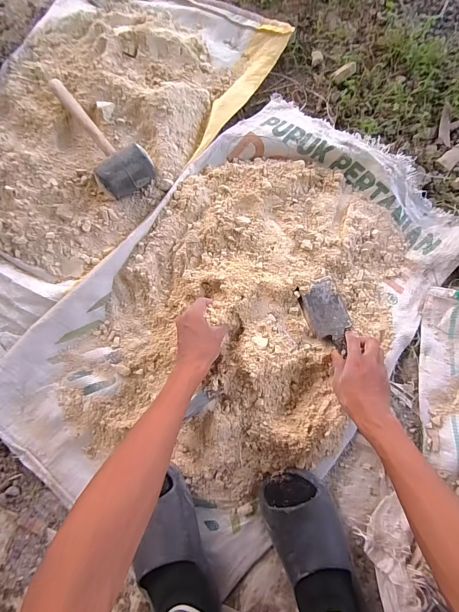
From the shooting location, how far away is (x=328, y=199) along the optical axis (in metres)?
0.561

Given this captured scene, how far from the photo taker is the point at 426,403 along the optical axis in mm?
485

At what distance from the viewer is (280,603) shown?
1.488 feet

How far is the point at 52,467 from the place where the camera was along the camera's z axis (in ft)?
1.612

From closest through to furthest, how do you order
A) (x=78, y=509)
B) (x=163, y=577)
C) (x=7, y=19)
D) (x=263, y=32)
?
(x=78, y=509) < (x=163, y=577) < (x=263, y=32) < (x=7, y=19)

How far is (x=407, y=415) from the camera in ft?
1.610

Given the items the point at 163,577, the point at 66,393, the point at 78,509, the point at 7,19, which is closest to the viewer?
the point at 78,509

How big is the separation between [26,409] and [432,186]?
84.2 cm

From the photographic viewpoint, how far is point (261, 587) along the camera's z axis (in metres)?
0.456

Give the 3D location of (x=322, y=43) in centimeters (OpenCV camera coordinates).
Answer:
(20.2, -57.1, 65.1)

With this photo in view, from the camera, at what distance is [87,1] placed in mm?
698

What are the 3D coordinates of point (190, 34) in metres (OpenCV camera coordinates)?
(-0.086, -0.601, 0.662)

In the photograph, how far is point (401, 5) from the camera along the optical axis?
2.103 feet

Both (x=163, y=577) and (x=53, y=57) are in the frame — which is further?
(x=53, y=57)

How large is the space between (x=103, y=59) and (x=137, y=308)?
52.9cm

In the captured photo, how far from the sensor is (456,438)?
1.532ft

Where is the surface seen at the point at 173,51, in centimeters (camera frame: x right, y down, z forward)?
(-11.7, -53.4, 63.0)

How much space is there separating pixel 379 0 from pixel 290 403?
2.823ft

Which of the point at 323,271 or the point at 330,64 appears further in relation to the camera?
the point at 330,64

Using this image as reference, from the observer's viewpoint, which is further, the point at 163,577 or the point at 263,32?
the point at 263,32

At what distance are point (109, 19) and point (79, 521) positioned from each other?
914mm

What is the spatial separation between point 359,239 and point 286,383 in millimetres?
292

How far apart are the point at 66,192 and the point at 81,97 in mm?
209
